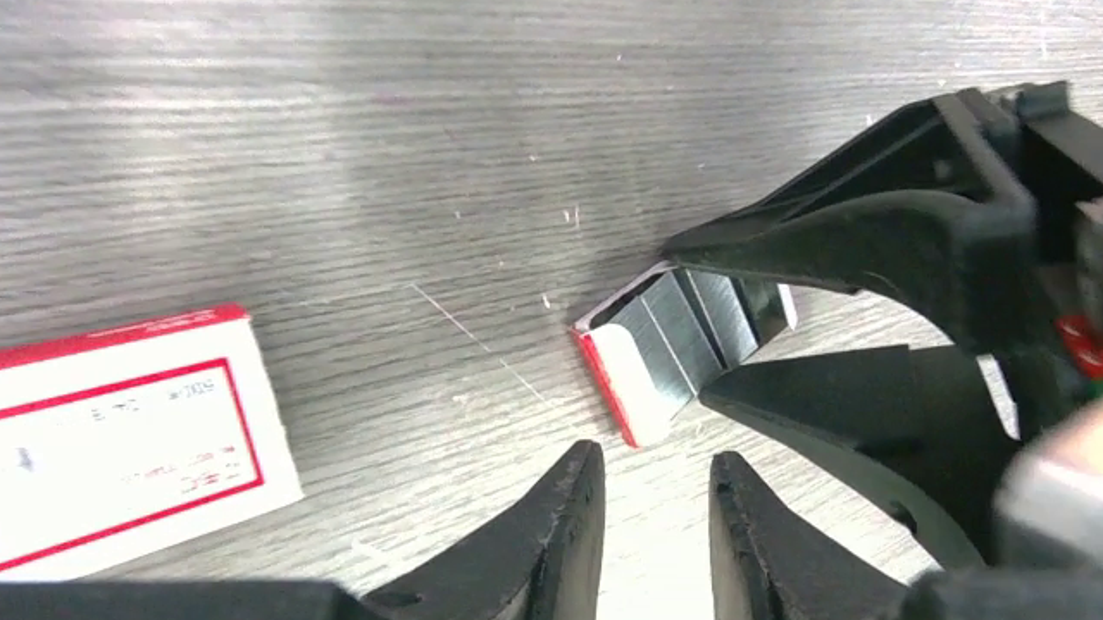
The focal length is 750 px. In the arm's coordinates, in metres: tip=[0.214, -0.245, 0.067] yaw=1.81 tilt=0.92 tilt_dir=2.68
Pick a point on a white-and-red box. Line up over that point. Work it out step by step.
White-and-red box: pixel (112, 440)
Going straight down, the gripper lands at: (514, 409)
Gap right in the picture ≈ -0.084 m
Gap up in the picture ≈ 0.011 m (as if seen from straight overhead; perspective puts the point's pixel below the landing spot)
Picture right, in the arm's axes = (cos(yaw), sin(yaw)) = (cos(1.81), sin(1.81)) = (-0.237, 0.972)
Picture up, in the arm's axes = (-sin(yaw), cos(yaw)) = (-0.972, -0.237)
Move = gap right × picture right + gap up × picture up = -0.084 × (-0.237, 0.972) + 0.011 × (-0.972, -0.237) = (0.009, -0.084) m
New position = tip + move = (0.214, -0.245) + (0.009, -0.084) = (0.223, -0.329) m
Distance to move = √(0.009² + (-0.084)²) = 0.084 m
Already lined up (within 0.02 m)? 0.084 ≥ 0.02, so no
